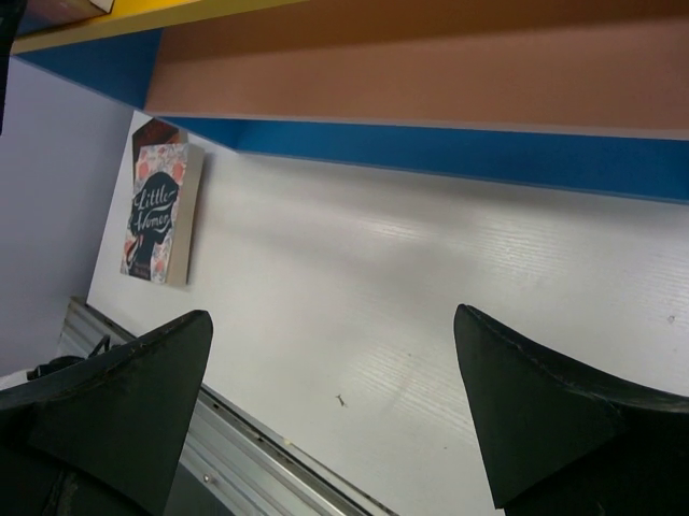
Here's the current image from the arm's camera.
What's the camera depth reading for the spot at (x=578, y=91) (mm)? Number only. 216
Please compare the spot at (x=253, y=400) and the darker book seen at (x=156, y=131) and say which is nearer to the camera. spot at (x=253, y=400)
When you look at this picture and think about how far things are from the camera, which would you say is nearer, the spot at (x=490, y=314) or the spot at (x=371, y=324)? spot at (x=490, y=314)
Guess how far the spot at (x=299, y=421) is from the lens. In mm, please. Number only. 461
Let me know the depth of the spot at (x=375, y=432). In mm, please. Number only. 410
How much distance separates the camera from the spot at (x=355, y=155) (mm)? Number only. 459
